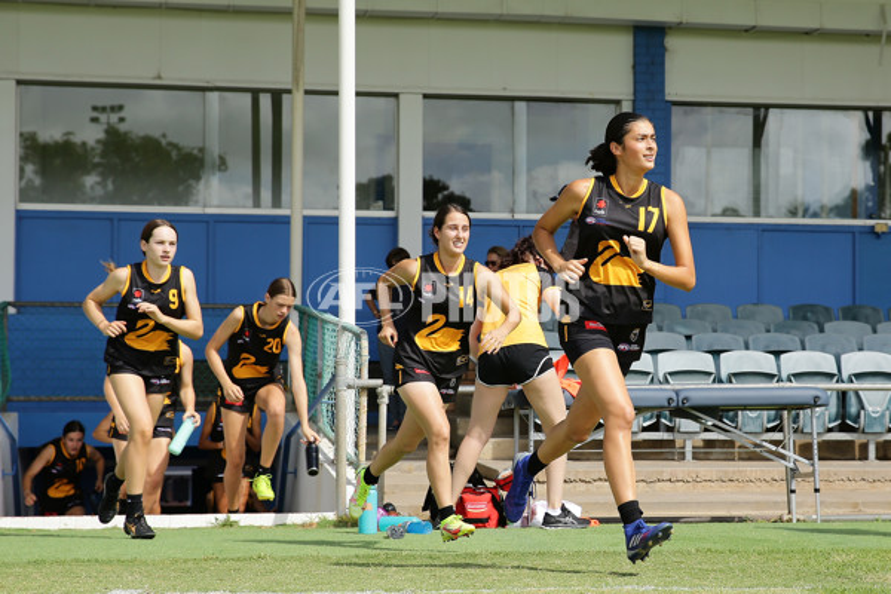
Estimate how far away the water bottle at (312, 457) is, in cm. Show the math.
Edges: (311, 441), (313, 476)
Actual size ≈ 28.0 cm
Size in pixels = √((313 − 311)² + (476 − 441)²) = 35 px
Focal length ≈ 1230 px
Depth = focal length × actual size ÷ size in pixels = 1230 × 28.0 ÷ 35 = 984.0 cm
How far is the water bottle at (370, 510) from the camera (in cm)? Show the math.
Edges: (371, 487), (371, 534)
Actual size ≈ 31.8 cm
Size in pixels = 534 − 487 = 47 px
Depth = focal length × actual size ÷ size in pixels = 1230 × 31.8 ÷ 47 = 832.2 cm
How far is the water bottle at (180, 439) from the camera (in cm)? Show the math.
Edges: (193, 417), (171, 454)
Actual size ≈ 30.2 cm
Size in pixels = √((193 − 171)² + (454 − 417)²) = 43 px
Depth = focal length × actual size ÷ size in pixels = 1230 × 30.2 ÷ 43 = 863.9 cm
